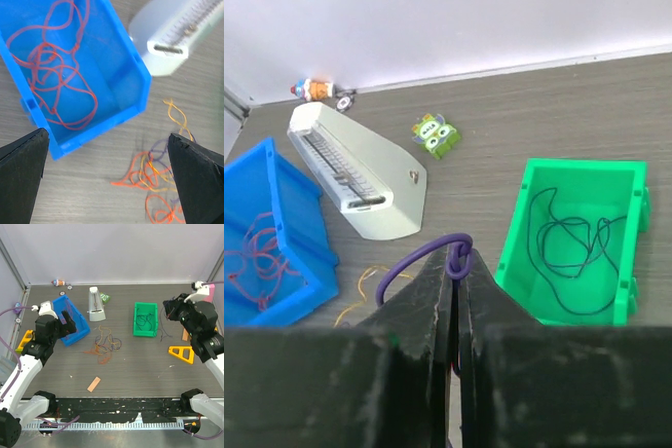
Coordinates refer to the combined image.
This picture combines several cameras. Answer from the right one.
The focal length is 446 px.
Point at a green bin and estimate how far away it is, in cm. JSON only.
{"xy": [588, 166], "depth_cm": 44.2}
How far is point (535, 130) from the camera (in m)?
0.593
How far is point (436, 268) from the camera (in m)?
0.116
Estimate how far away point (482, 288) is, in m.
0.101
